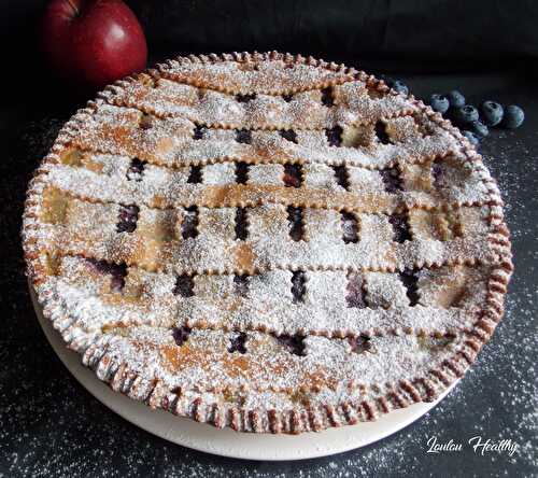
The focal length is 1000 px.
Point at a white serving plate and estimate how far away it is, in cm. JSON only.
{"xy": [227, 435], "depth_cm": 53.3}
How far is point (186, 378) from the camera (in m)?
0.521
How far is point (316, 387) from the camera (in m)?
0.520
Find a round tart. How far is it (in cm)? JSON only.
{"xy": [268, 242], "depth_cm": 57.9}
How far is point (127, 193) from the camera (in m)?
0.602
